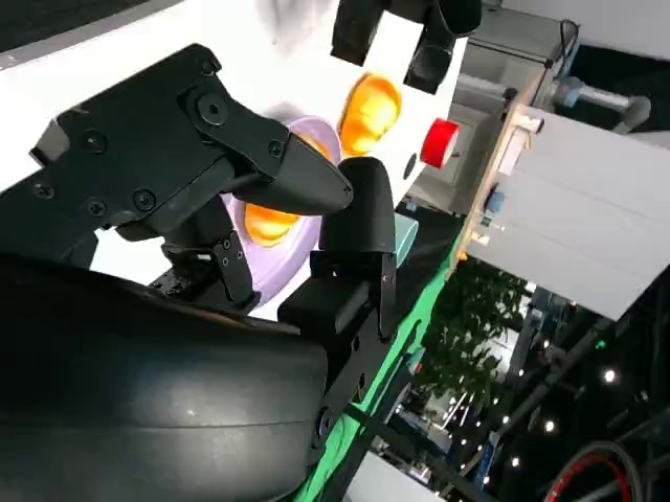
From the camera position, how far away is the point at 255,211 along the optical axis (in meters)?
0.352

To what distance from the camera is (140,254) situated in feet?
0.929

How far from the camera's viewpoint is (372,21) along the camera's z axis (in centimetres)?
28.5

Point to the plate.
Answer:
(327, 134)

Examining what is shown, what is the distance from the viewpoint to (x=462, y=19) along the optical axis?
0.987 ft

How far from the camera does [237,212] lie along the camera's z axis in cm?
34.9
